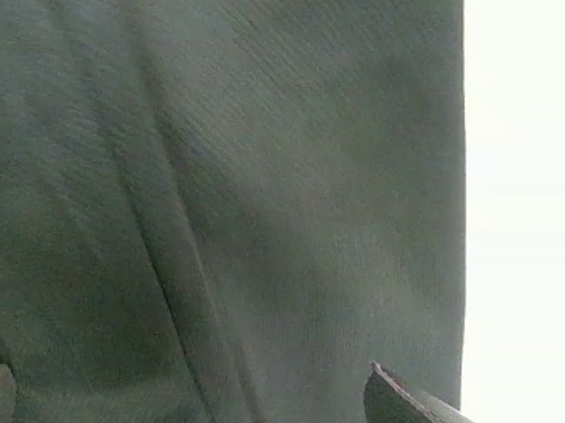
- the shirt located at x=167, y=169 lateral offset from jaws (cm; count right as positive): -0.4
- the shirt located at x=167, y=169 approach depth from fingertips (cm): 3.1
